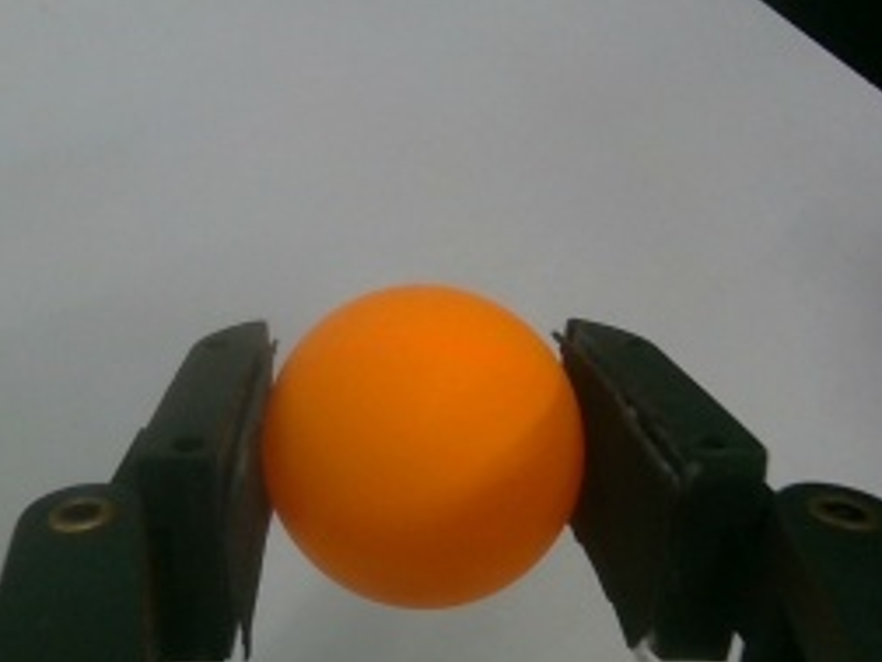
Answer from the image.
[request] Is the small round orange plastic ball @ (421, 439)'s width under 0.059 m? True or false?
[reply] true
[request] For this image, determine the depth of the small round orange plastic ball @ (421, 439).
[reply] around 0.069 m
